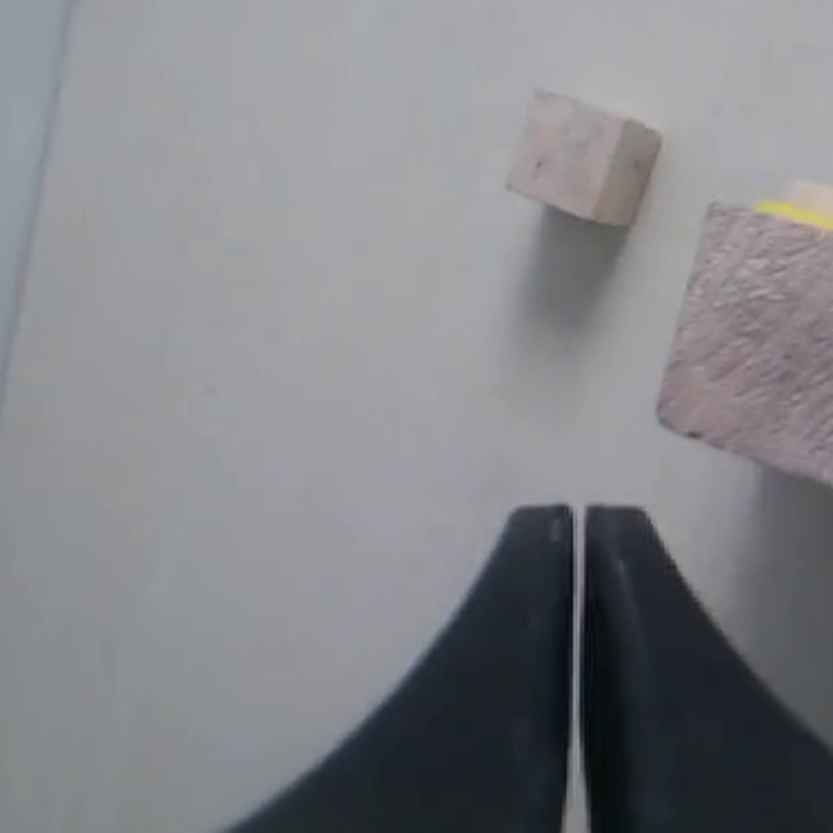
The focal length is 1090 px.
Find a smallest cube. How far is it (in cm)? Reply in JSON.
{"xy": [587, 158], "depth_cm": 39.4}
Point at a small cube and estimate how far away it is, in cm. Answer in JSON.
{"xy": [814, 334], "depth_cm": 21.2}
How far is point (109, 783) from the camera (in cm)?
52.1
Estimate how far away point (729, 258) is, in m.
0.219
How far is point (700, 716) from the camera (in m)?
0.077
